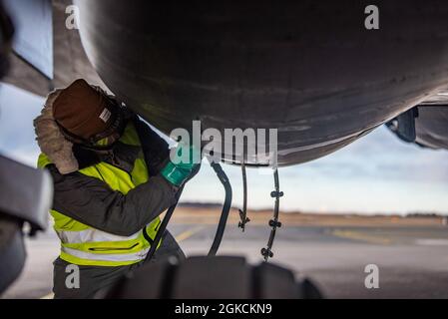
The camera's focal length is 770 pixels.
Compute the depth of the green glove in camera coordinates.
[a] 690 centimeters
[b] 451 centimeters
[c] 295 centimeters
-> c
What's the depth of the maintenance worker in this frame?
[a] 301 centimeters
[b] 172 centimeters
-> a
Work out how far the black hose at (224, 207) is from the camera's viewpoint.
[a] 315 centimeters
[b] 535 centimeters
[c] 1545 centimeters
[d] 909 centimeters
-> a
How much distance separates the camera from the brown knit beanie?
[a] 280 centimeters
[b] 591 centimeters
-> a
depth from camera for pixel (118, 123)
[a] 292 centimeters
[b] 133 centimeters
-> a
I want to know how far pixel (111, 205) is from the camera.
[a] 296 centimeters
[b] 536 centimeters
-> a
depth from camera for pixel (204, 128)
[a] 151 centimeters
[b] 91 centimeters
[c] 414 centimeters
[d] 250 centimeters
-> d
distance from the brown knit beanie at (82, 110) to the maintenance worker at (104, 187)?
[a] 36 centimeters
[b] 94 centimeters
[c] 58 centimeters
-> a
